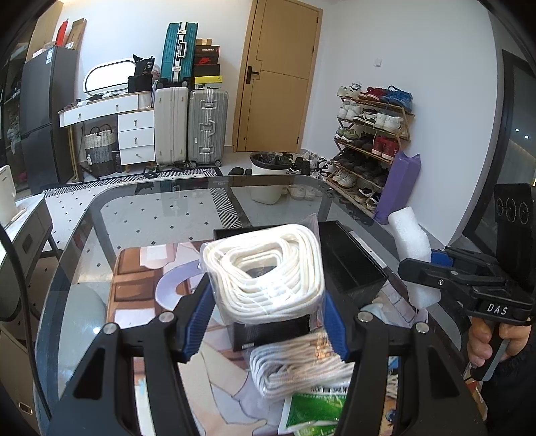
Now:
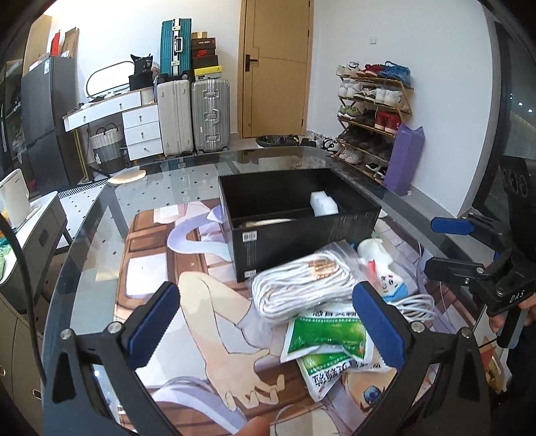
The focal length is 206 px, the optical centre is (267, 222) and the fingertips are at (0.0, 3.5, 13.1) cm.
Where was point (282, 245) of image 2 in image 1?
[282, 321]
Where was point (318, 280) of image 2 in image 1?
[318, 361]
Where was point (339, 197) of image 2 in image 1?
[344, 256]
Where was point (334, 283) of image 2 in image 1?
[334, 367]
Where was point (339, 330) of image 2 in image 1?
[336, 409]
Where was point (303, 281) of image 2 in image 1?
[303, 360]
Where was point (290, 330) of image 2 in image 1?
[287, 404]
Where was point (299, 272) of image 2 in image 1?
[299, 351]
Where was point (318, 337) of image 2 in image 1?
[316, 415]
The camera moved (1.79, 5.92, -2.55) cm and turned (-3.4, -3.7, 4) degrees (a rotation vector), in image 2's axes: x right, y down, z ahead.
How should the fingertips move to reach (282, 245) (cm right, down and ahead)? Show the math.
Match in image 1: (282, 321)
Lens distortion: too large to triangulate
Estimated depth: about 20.2 cm
Right of the camera = (x - centre x) * depth / focal length = (282 - 267) * 20.2 / 206 = 1.5 cm
Down from the camera = (y - centre y) * depth / focal length = (245 - 222) * 20.2 / 206 = 2.3 cm
From the fingertips = (right, down, depth) - fingertips = (1.5, 2.3, 20.2) - (0.0, 3.5, 13.1) = (1.5, -1.2, 7.1) cm
Between the fingers? no
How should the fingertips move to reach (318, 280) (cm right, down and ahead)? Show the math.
Match in image 1: (318, 361)
Lens distortion: too large to triangulate
Estimated depth: about 18.0 cm
Right of the camera: about 4.7 cm
Down from the camera: about 5.3 cm
From the fingertips = (right, down, depth) - fingertips = (4.7, 5.3, 18.0) - (0.0, 3.5, 13.1) = (4.7, 1.8, 4.9) cm
Between the fingers? no
